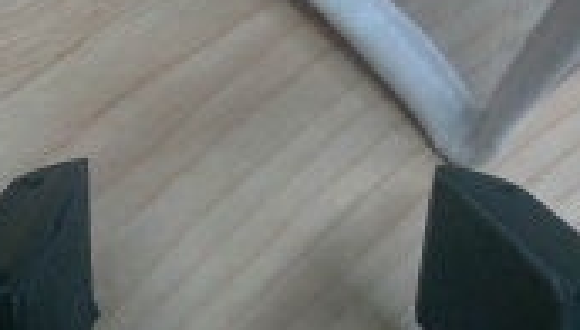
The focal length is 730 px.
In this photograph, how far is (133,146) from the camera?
12.0 centimetres

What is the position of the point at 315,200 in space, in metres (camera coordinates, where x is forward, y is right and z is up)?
(0.123, 0.004, -0.006)

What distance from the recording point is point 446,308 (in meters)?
0.09

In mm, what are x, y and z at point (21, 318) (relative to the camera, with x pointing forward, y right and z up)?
(65, -25, -14)

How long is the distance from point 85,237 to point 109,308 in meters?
0.02

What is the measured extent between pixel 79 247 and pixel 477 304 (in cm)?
4.6

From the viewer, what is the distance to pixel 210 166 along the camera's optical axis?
121 millimetres

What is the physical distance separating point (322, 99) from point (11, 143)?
2.14 inches

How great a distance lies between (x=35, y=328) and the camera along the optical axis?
6.8cm

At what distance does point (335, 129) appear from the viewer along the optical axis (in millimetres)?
131

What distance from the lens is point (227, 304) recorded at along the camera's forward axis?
0.363 feet

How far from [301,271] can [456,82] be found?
46 mm

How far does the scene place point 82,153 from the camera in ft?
0.39

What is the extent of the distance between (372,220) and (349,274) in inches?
0.43

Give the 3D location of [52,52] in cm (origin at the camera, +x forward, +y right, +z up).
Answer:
(12.5, -4.2, 2.0)

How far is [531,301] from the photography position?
0.07 m

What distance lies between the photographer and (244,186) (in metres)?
0.12

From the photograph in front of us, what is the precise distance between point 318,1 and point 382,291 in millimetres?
55
